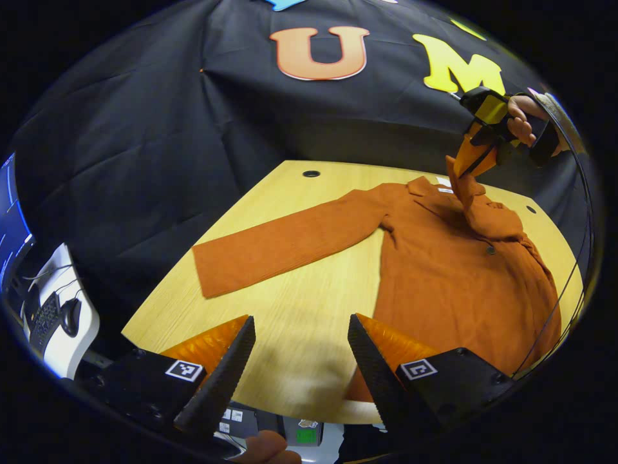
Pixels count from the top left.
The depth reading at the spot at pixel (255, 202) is 0.473 meters.
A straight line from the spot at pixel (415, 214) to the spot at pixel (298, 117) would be 0.468 meters long.
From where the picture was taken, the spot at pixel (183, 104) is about 0.434 meters away.
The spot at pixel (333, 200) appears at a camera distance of 0.450 meters.
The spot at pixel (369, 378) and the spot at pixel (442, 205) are 0.472 meters apart.
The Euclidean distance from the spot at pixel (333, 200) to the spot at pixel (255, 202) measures 0.182 meters.
